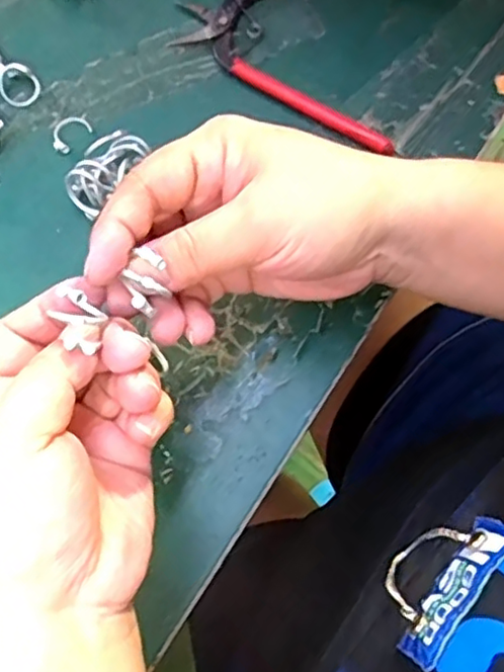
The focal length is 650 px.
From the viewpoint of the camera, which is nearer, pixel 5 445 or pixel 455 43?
pixel 5 445

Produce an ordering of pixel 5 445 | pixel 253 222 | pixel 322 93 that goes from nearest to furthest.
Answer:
pixel 5 445 → pixel 253 222 → pixel 322 93

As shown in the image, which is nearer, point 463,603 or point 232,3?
point 463,603

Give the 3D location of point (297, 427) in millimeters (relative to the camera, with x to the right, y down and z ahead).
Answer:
(21, 43, 311)

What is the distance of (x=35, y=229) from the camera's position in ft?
1.13

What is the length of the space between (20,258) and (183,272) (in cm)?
14.0

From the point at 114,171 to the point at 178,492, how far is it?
16.0cm

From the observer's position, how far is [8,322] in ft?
0.81

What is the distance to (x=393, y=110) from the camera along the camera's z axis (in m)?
0.36

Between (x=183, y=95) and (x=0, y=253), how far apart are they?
5.23 inches

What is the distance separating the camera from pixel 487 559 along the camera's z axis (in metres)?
0.21

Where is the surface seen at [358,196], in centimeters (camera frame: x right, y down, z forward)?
(3.9, -5.1, 23.6)

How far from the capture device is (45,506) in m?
0.20

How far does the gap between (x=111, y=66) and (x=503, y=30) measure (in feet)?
0.74

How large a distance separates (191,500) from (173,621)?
52mm

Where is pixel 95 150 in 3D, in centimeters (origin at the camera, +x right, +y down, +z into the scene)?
(-8.0, -9.5, 33.1)

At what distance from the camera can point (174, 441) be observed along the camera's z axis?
31.2cm

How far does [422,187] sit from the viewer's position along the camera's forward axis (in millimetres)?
246

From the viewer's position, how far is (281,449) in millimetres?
310

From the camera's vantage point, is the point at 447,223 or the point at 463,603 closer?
the point at 463,603

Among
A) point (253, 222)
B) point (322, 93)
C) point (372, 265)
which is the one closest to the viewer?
point (253, 222)

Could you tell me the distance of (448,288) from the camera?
0.885 feet
